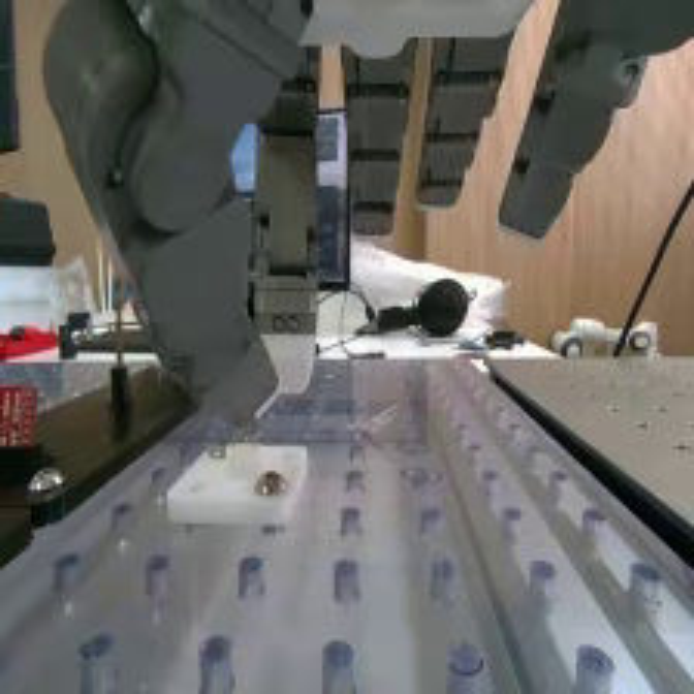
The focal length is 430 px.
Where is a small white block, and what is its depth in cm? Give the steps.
Position in the image: (212, 491)
Endpoints: (178, 481), (302, 487)
Apparent size = sqrt((302 - 178)^2 + (487 - 481)^2) = 124 px
Actual size: about 4.0 cm
Depth = focal length * actual size / apparent size = 430 * 4.0 / 124 = 13.9 cm
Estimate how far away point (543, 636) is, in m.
0.088
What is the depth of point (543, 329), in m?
2.480
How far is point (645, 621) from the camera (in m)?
0.091
